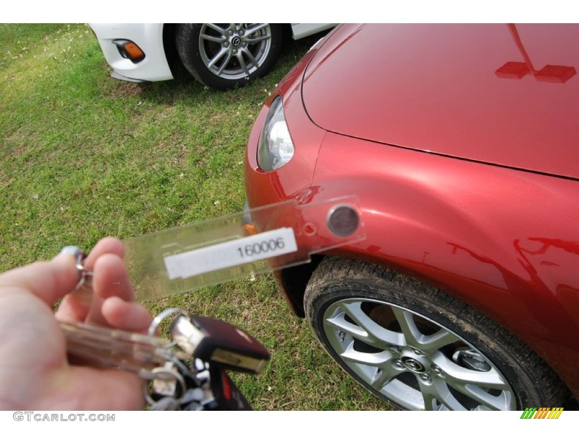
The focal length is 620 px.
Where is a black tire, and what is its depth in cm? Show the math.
Location: (418, 345)
Edges: (307, 292), (564, 403)
Span in pixels = √((564 − 307)² + (403 − 292)²) = 280 px
Real span ≈ 59.0 cm
Depth = focal length × real span / span in pixels = 620 × 59.0 / 280 = 130.6 cm
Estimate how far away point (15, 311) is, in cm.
95.9
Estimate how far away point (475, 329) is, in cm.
116.6
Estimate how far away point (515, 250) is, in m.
1.075
